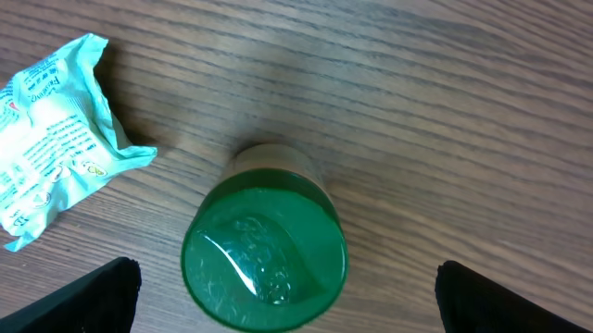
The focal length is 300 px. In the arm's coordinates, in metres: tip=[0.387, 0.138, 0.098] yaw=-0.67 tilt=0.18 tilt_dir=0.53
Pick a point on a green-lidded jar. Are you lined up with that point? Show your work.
Green-lidded jar: at (264, 252)
Spot straight below the gripper: (290, 246)
Gap right in the picture ≈ -0.010 m
Gap up in the picture ≈ -0.002 m
Picture right, in the arm's axes = (cos(yaw), sin(yaw)) = (cos(-0.67), sin(-0.67)) = (0.784, -0.621)
Picture up, in the arm's axes = (-sin(yaw), cos(yaw)) = (0.621, 0.784)
Move = gap right * picture right + gap up * picture up = -0.010 * (0.784, -0.621) + (-0.002) * (0.621, 0.784) = (-0.009, 0.005) m
Goal = tip + move = (0.387, 0.138) + (-0.009, 0.005) = (0.378, 0.143) m
Distance to move = sqrt((-0.009)^2 + 0.005^2) = 0.010 m
Lined up (within 0.02 m)? 0.010 < 0.02, so yes
